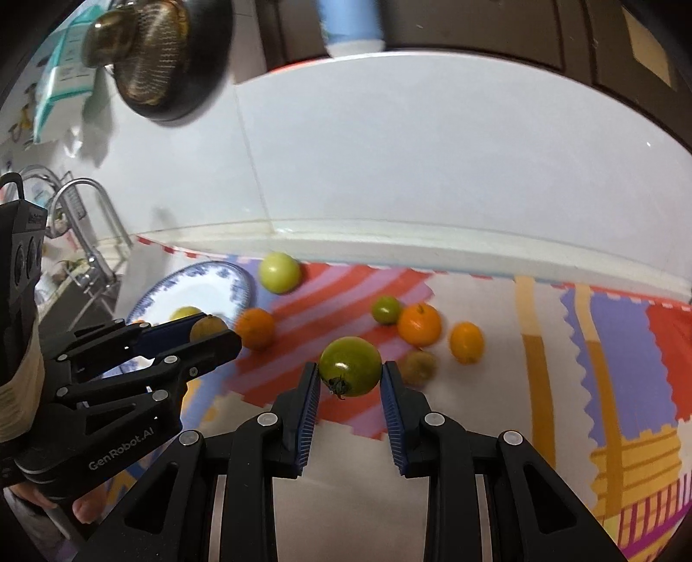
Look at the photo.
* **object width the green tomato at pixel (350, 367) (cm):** 2.8
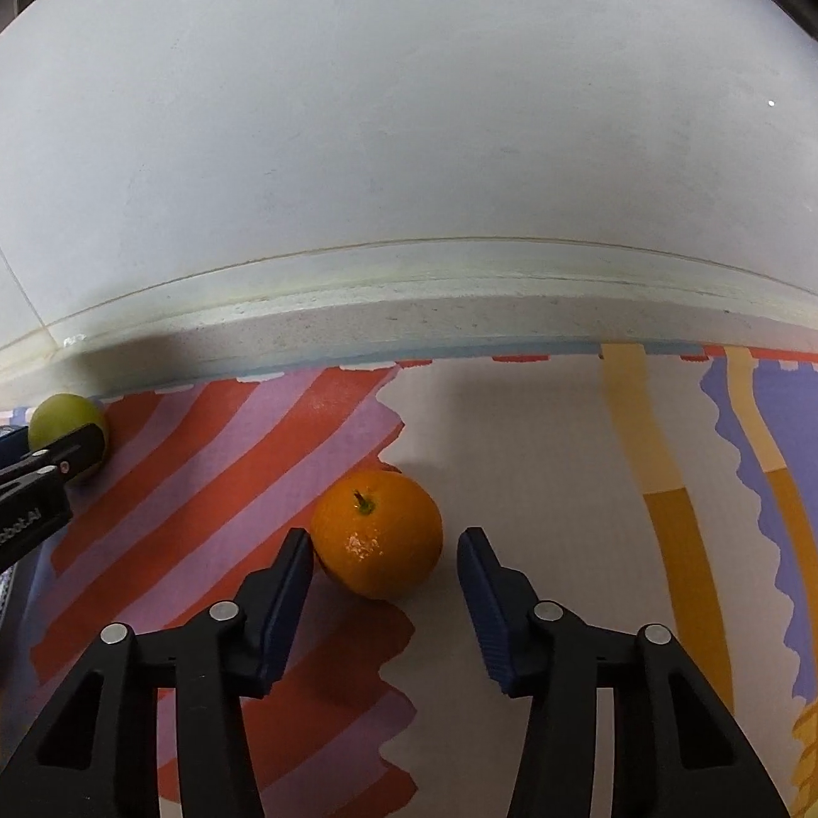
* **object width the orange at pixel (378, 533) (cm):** 3.9
